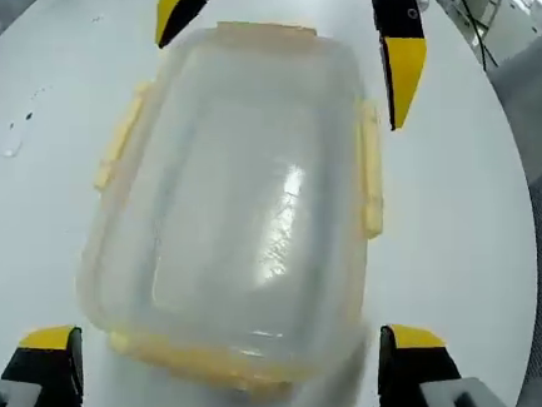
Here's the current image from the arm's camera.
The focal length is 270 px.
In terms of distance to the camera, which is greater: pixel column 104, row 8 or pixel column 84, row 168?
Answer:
Pixel column 104, row 8
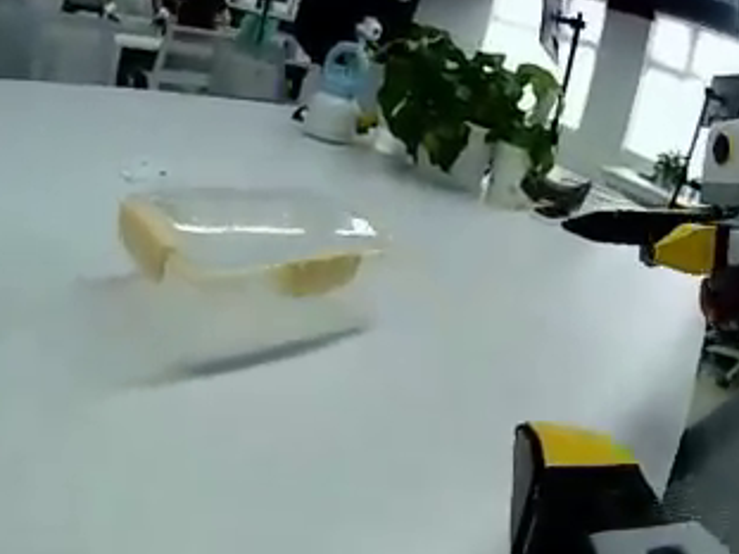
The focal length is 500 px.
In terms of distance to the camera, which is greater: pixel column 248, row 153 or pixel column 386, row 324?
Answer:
Pixel column 248, row 153
